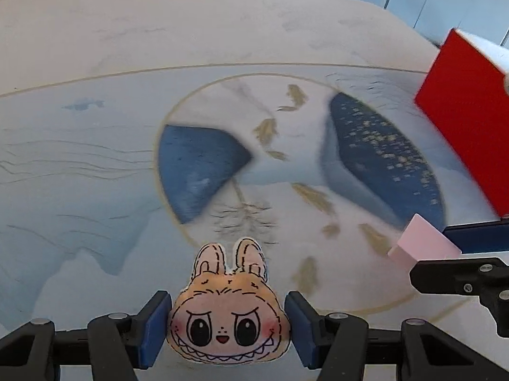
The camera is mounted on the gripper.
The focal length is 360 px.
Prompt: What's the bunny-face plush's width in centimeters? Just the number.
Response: 4.1

